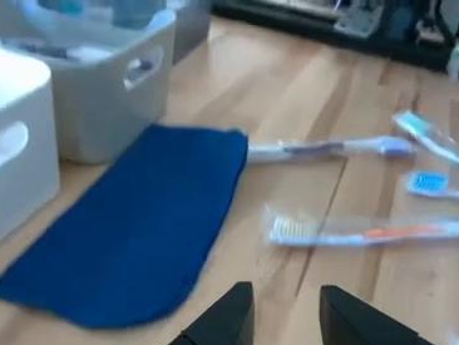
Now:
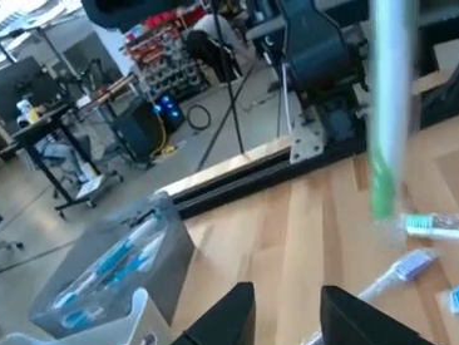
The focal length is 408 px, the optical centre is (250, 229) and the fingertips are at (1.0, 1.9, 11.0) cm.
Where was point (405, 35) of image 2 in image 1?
out of view
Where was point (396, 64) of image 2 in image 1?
out of view
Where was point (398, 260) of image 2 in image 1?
[386, 136]
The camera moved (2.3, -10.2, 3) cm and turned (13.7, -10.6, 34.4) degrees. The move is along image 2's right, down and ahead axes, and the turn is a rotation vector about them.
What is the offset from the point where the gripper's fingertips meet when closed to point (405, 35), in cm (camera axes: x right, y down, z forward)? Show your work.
Same point in image 1: out of view, so can't triangulate
Depth ≈ 10.0 cm
Right of the camera = (x - centre x) × depth / focal length = (405 - 250) × 10.0 / 408 = 3.8 cm
Down from the camera = (y - centre y) × depth / focal length = (35 - 229) × 10.0 / 408 = -4.8 cm
Offset = (right, down, depth) - fingertips = (3.8, -4.8, 10.0) - (1.0, 1.9, 11.0) = (2.8, -6.7, -1.0) cm
Would the fingertips close on that exact spot? no
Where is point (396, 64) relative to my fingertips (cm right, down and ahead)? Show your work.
Same point in image 1: out of view, so can't triangulate
Depth ≈ 10.2 cm
Right of the camera = (x - centre x) × depth / focal length = (396 - 250) × 10.2 / 408 = 3.6 cm
Down from the camera = (y - centre y) × depth / focal length = (64 - 229) × 10.2 / 408 = -4.1 cm
Offset = (right, down, depth) - fingertips = (3.6, -4.1, 10.2) - (1.0, 1.9, 11.0) = (2.6, -6.0, -0.8) cm
Would the fingertips close on that exact spot? no
